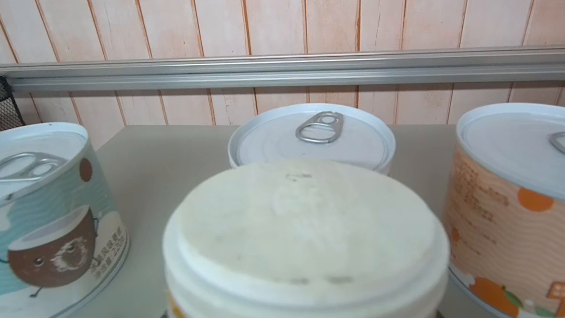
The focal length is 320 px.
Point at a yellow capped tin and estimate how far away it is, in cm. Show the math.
Position in the image: (306, 254)
Endpoints: (168, 296), (442, 296)
Size in pixels = 442 − 168 = 274 px
Real size ≈ 5.4 cm
Depth = focal length × real size / size in pixels = 320 × 5.4 / 274 = 6.3 cm
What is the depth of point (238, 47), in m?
0.422
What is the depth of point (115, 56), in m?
0.448
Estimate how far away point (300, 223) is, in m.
0.070
